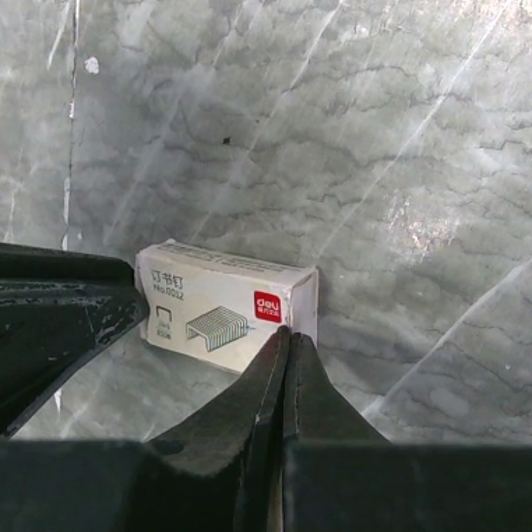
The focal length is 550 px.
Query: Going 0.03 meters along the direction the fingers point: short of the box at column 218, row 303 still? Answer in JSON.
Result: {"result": false}
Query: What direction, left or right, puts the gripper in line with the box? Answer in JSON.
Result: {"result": "left"}
